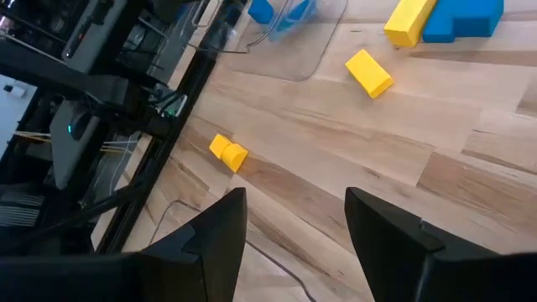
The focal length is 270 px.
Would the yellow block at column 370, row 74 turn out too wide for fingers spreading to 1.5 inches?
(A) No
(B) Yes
A
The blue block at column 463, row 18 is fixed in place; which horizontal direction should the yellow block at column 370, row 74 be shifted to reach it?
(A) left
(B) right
B
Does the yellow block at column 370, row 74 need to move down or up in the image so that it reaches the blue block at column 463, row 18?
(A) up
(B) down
A
